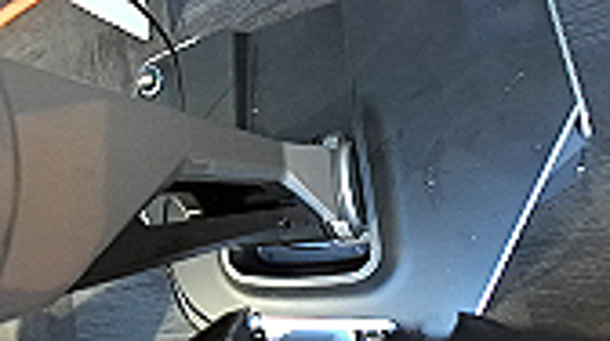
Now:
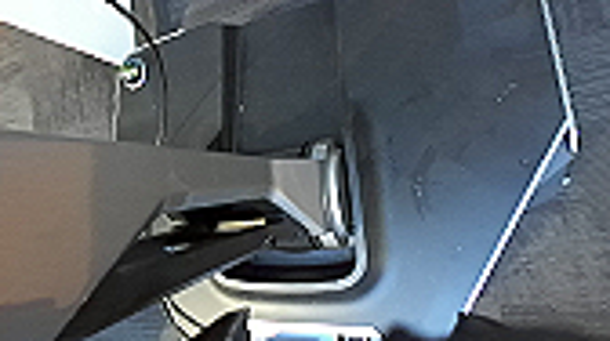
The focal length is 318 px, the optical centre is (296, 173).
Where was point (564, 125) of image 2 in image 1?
[575, 109]
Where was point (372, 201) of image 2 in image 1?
[384, 193]
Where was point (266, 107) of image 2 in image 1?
[278, 107]
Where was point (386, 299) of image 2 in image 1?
[402, 290]
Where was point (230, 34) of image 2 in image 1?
[241, 41]
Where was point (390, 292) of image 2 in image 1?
[405, 283]
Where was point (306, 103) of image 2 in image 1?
[317, 102]
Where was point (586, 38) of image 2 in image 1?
[594, 34]
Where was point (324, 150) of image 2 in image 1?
[335, 142]
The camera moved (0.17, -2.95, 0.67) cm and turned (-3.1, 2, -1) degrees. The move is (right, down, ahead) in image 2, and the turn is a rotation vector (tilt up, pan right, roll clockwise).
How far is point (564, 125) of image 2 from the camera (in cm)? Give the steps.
In image 1: (575, 109)
Lens distortion: small
Corrected for the turn = (575, 109) rotated by (3.1, -2, 1) degrees = (560, 98)
Disparity in y = 98 - 125 = -27 px
Pixels from centre = 98 - 173 = -75 px
Depth = (focal length × move down - pixels from centre × move ahead) / disparity = (318 × (-2.95) - (-75) × 0.67) / (-27) = (-938.1 - (-50.25)) / (-27) = -887.85 / (-27) = 32.9 cm
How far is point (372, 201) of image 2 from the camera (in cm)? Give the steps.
In image 1: (384, 193)
Lens distortion: small
Corrected for the turn = (384, 193) rotated by (3.1, -2, 1) degrees = (372, 177)
Disparity in y = 177 - 201 = -24 px
Pixels from centre = 177 - 173 = 4 px
Depth = (focal length × move down - pixels from centre × move ahead) / disparity = (318 × (-2.95) - 4 × 0.67) / (-24) = (-938.1 - 2.68) / (-24) = -940.78 / (-24) = 39.2 cm
